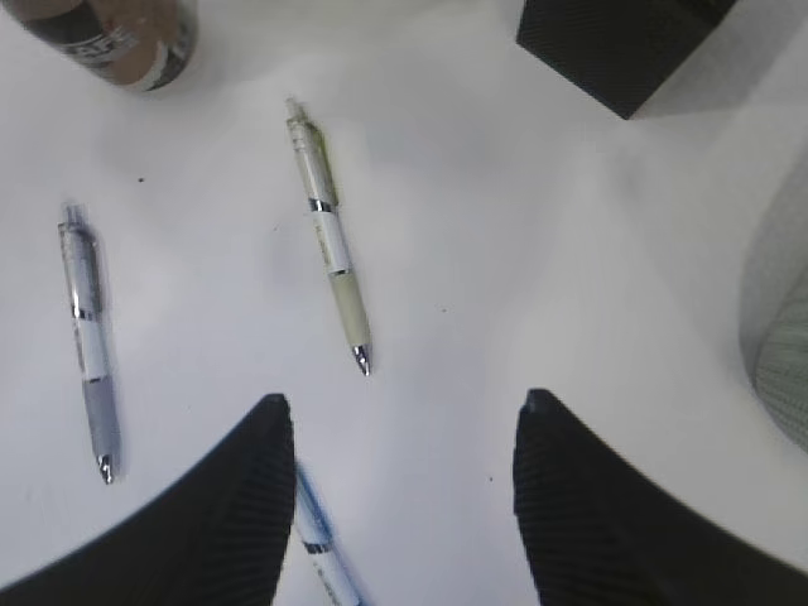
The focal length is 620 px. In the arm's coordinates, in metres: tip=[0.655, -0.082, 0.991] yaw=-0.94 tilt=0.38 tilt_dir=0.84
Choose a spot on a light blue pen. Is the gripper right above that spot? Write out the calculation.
Light blue pen: at (309, 520)
Where the gripper would land: (426, 307)
Error right in the image ≈ -0.059 m
Error up in the image ≈ -0.107 m
Image right, in the arm's axes = (cos(yaw), sin(yaw)) = (cos(-0.94), sin(-0.94)) = (0.590, -0.808)
Image up, in the arm's axes = (-sin(yaw), cos(yaw)) = (0.808, 0.590)
Move = error right * image right + error up * image up = -0.059 * (0.590, -0.808) + (-0.107) * (0.808, 0.590) = (-0.121, -0.015) m
Target = tip + move = (0.655, -0.082) + (-0.121, -0.015) = (0.534, -0.097) m
Length of the move = sqrt((-0.121)^2 + (-0.015)^2) = 0.122 m
Lined up (within 0.02 m)? 0.122 >= 0.02, so no
